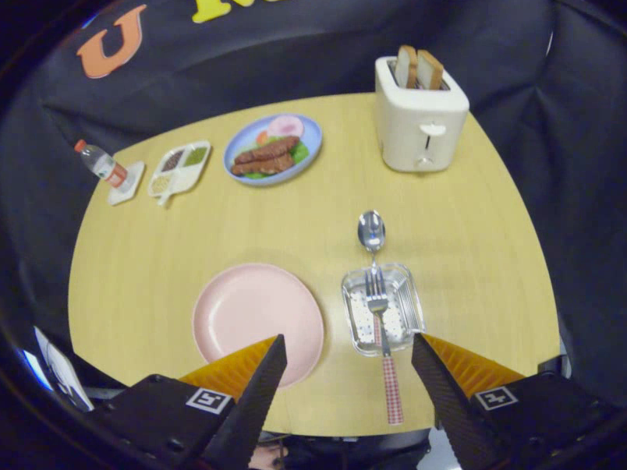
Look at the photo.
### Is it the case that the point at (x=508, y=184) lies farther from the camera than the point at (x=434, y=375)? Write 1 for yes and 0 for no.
1

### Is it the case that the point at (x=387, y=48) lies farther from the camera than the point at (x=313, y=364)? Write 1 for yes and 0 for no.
1

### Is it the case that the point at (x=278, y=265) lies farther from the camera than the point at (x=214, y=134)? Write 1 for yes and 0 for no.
0

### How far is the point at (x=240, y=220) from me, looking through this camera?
430 millimeters

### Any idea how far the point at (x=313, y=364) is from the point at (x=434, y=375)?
225 millimeters

